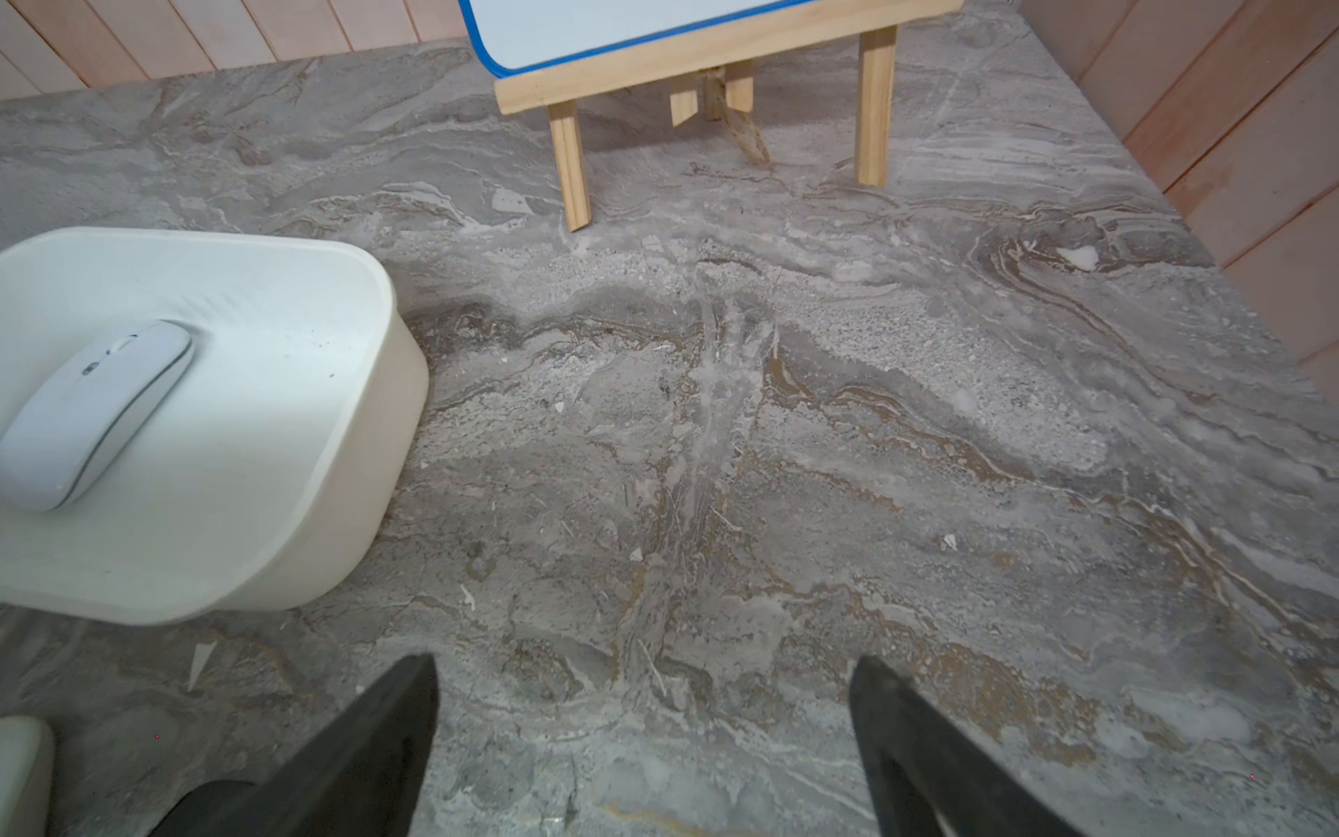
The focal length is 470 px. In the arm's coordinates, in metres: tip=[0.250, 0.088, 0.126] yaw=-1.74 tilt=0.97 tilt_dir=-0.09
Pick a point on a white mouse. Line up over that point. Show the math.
White mouse: pixel (118, 364)
Going straight down, the gripper lands at: (673, 685)
Gap right in the image ≈ -0.307 m
Gap up in the image ≈ 0.143 m
Image right, in the arm's axes = (cos(yaw), sin(yaw)) = (cos(-1.74), sin(-1.74)) = (-0.168, -0.986)
Image up, in the arm's axes = (-sin(yaw), cos(yaw)) = (0.986, -0.168)
Move = gap right × image right + gap up × image up = -0.307 × (-0.168, -0.986) + 0.143 × (0.986, -0.168) = (0.193, 0.279) m
Goal = tip + move = (0.250, 0.088) + (0.193, 0.279) = (0.443, 0.367) m
Length of the move = √(0.193² + 0.279²) = 0.339 m
Lined up already (within 0.02 m)? 0.339 ≥ 0.02, so no
